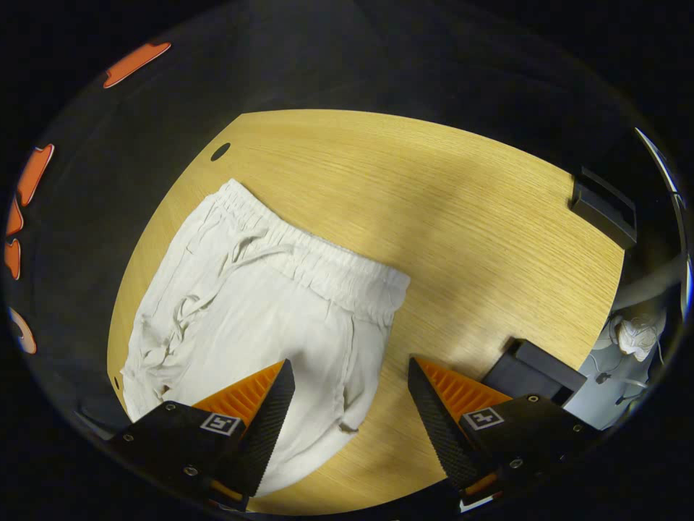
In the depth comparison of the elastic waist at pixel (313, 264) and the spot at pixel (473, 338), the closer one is the spot at pixel (473, 338).
